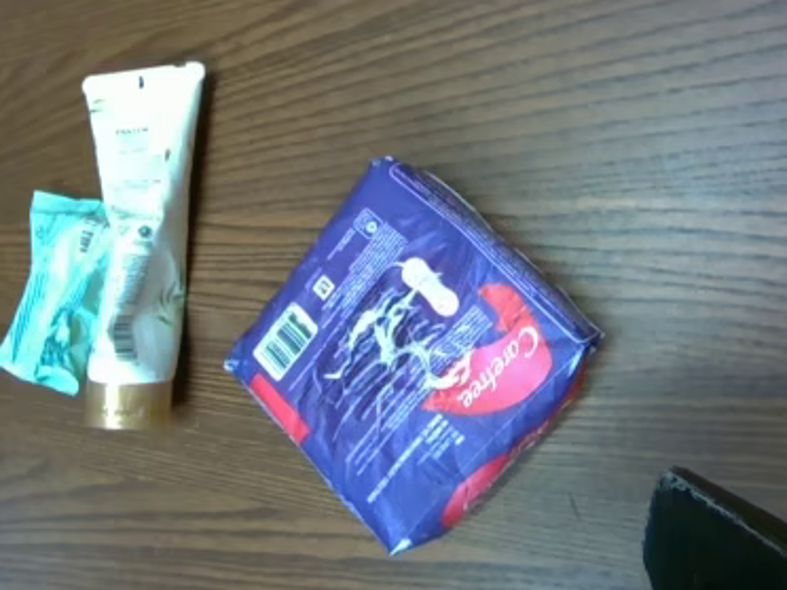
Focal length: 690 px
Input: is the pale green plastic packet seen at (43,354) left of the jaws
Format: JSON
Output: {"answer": true}
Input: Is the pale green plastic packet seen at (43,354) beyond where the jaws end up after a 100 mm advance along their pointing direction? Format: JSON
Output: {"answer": true}
